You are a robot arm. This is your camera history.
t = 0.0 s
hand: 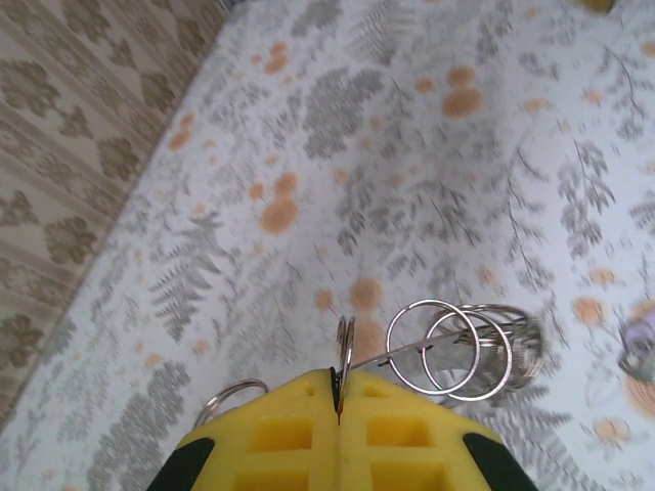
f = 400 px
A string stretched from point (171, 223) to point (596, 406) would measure 18.2 inches.
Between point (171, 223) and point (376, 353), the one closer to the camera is point (376, 353).
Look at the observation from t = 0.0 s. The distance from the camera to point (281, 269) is 15.3 inches.
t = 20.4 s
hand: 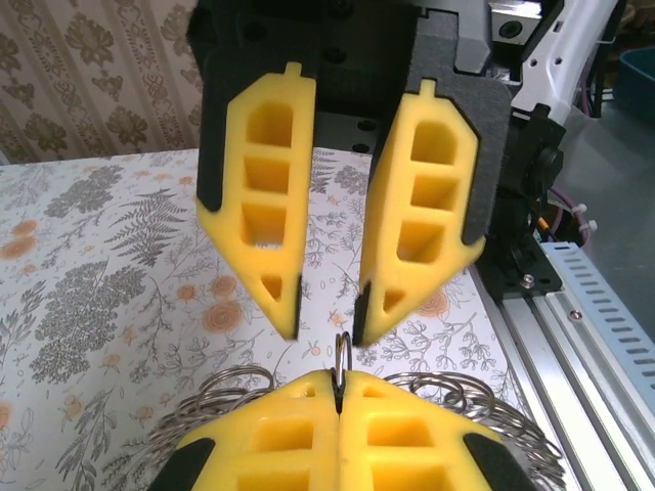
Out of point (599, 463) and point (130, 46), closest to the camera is point (599, 463).
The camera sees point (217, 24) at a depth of 4.0 inches.
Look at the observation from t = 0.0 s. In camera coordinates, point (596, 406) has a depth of 9.4 inches.
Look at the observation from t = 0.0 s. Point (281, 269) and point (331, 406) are 12.5 inches apart.
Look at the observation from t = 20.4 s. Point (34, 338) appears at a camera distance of 15.3 inches.
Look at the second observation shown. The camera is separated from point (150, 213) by 20.7 inches.
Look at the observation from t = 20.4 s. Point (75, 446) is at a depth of 12.2 inches.
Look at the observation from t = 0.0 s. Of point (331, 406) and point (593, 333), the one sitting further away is point (593, 333).
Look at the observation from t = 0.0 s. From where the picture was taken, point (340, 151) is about 17.2 inches away.
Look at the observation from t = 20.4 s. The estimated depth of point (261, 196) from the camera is 3.7 inches.
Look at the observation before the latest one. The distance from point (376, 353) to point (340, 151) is 9.0 inches.
